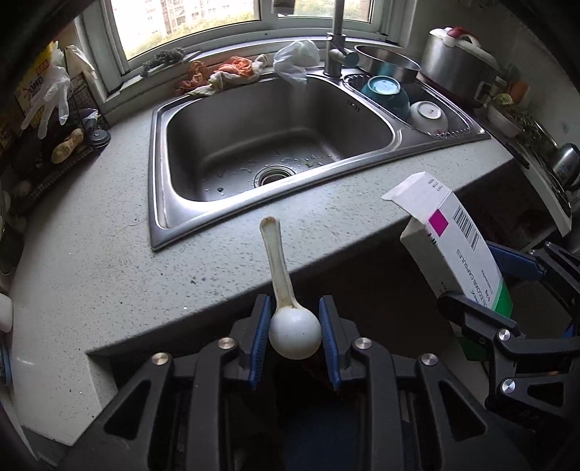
The estimated depth of the box at (x=460, y=249) from the camera is 3.6 inches.
Seen from the camera, the speckled countertop at (x=108, y=261) lies at a depth of 8.0 inches.
The picture puts the steel sink at (x=275, y=141) at a depth of 22.2 inches.
